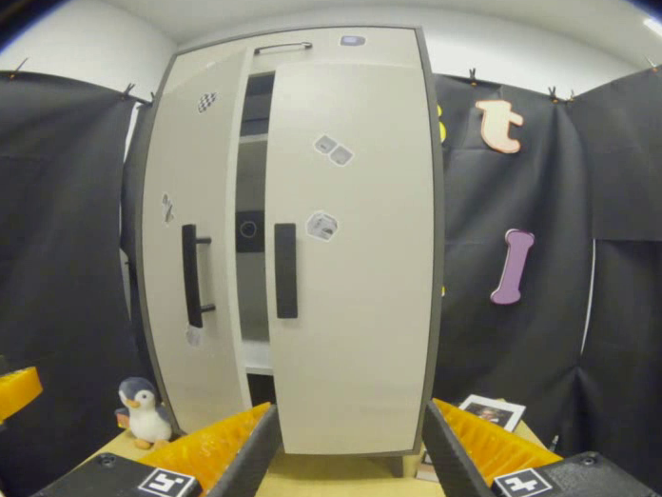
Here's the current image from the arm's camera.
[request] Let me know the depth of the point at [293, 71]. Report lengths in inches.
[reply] 17 in
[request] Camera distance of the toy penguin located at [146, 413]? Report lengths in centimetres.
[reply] 54 cm
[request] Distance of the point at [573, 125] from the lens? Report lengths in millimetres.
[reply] 837 mm
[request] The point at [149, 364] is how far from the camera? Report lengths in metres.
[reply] 1.00 m
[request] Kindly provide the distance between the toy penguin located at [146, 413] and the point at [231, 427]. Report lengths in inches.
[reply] 27 in
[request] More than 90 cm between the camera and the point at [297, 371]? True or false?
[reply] false
